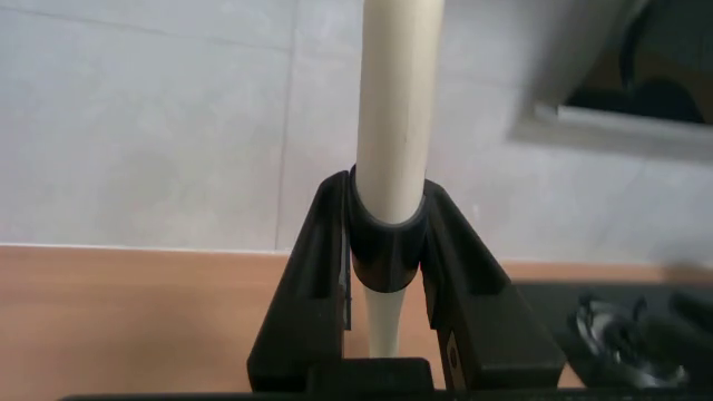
Question: I'd like the distance from the camera to the spot at 133,286.
Answer: 22.7 inches.

Question: Between the spot at 48,75 and the spot at 57,186, which is nearer the lens?
Answer: The spot at 48,75.

Question: what's the real distance the spot at 193,116 to the spot at 48,75
Answer: 8.0 inches.

Question: Please report the distance between the lens and the spot at 591,345.
Answer: 27.4 inches.

